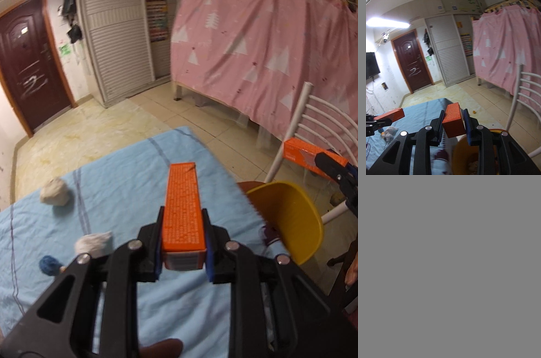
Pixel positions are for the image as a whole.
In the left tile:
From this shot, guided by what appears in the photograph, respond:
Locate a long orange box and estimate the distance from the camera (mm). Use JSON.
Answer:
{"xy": [182, 203], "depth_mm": 110}

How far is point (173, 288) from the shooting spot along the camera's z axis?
0.173 m

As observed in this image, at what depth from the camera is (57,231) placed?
0.720ft

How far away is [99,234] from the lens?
214 mm

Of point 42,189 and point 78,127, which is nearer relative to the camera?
point 42,189

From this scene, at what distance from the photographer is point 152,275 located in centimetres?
6.8

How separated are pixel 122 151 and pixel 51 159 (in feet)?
5.464

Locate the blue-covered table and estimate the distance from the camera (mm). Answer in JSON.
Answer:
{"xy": [131, 171], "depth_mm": 284}

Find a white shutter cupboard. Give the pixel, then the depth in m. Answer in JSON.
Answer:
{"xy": [117, 50], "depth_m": 1.427}

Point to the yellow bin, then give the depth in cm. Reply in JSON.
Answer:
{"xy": [291, 218], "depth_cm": 40.8}

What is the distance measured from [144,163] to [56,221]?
0.630ft

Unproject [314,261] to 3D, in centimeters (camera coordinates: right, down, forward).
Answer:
(88.4, 55.3, 74.4)

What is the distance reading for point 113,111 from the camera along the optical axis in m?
1.811

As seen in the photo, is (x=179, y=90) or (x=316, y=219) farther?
(x=179, y=90)

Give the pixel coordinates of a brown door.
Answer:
(29, 66)

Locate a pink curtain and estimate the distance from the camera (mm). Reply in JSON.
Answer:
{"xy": [277, 55], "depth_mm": 793}

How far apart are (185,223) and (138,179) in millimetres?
192

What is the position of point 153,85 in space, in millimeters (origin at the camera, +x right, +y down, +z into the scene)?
(-365, -1295, 2089)

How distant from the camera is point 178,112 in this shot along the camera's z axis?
1.690 metres

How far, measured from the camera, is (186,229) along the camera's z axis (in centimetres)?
9.2

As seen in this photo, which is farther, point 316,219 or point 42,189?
point 316,219

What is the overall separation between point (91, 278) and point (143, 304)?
0.147 metres

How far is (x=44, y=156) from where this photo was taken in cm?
146.7
